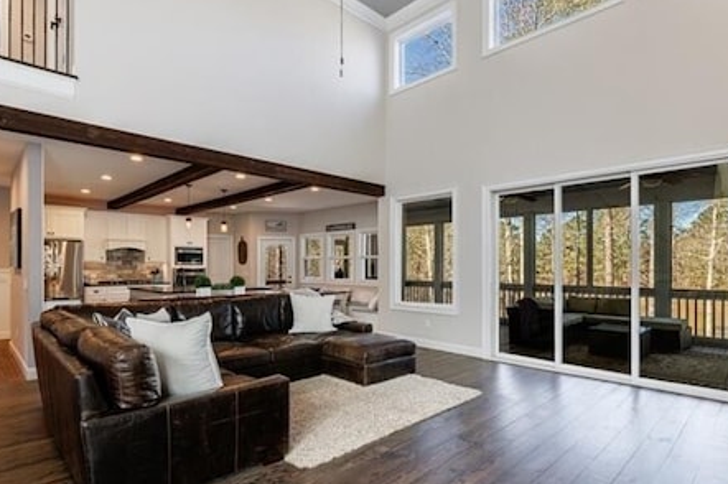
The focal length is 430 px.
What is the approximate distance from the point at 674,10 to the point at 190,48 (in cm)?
515

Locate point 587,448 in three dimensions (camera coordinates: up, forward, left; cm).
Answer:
(-145, 283, -156)

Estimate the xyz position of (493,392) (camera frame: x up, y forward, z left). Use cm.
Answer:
(-150, 410, -129)

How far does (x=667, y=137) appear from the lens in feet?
14.0

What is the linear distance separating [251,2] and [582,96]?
13.9 ft

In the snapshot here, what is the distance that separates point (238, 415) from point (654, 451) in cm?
278

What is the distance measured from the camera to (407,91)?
23.1ft

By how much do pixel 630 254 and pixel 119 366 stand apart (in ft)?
15.6

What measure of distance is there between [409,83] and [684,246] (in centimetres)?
465

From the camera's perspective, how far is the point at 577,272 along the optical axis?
494cm

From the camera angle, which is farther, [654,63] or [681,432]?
[654,63]

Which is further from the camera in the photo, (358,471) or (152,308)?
(152,308)

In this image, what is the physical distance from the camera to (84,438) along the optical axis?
2084mm

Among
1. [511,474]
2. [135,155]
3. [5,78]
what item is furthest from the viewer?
[135,155]

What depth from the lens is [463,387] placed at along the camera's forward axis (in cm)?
425

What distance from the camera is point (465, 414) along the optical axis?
3515 millimetres

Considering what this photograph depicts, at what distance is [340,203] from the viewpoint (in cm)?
897

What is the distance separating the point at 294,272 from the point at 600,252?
24.2ft

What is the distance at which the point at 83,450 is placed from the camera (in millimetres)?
2132

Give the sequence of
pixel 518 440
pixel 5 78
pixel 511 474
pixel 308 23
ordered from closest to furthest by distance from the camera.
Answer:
pixel 511 474, pixel 518 440, pixel 5 78, pixel 308 23

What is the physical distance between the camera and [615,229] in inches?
183

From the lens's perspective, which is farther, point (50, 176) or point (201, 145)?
point (50, 176)

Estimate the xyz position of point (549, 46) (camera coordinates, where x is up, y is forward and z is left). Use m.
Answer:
(2.37, 5.29, -2.28)
